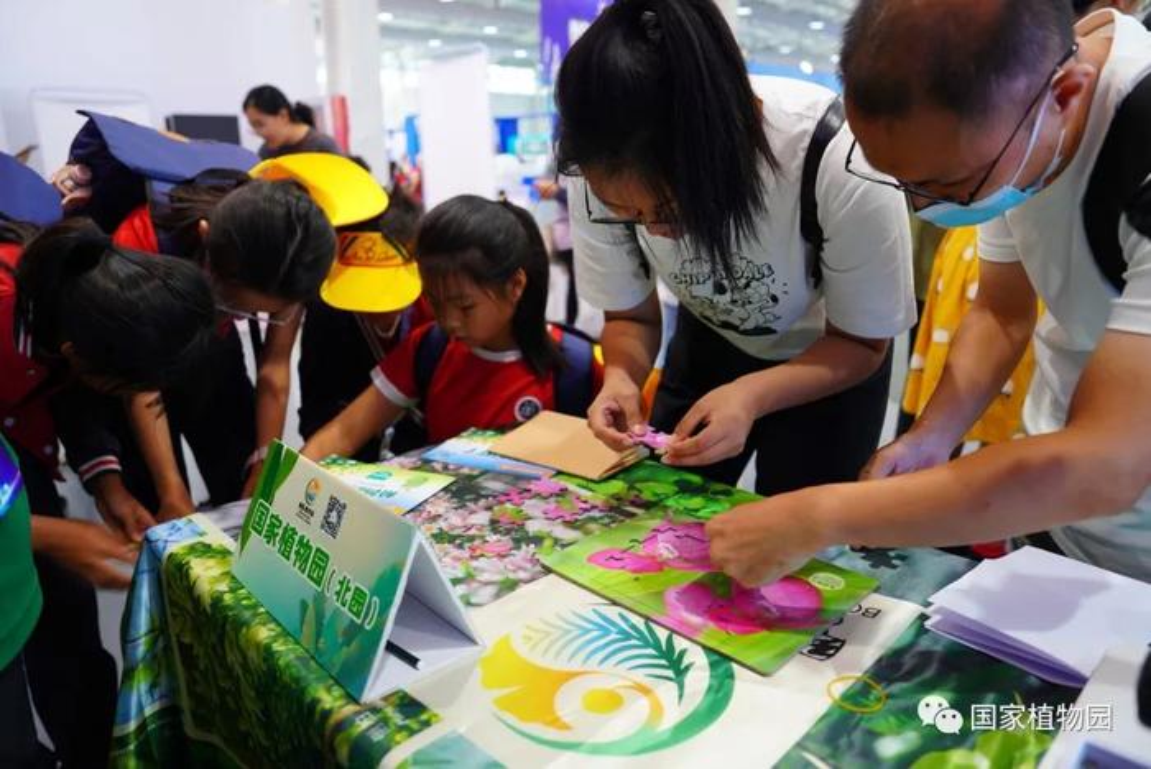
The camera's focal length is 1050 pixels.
approx. length of the eyeglasses near [989, 168] - 16.6cm
distance from the white face mask near [1000, 194] to the eyeglasses near [989, 168] - 3.9cm
